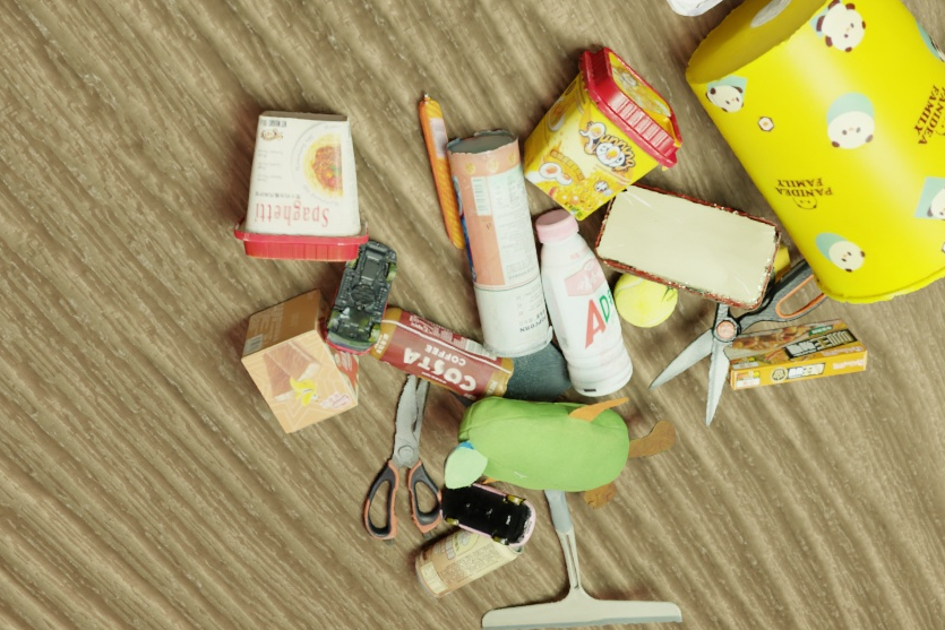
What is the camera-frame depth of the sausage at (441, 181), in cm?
100.4
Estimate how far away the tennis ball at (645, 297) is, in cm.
107.9
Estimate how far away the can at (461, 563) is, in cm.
118.4
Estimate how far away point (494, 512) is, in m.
1.121
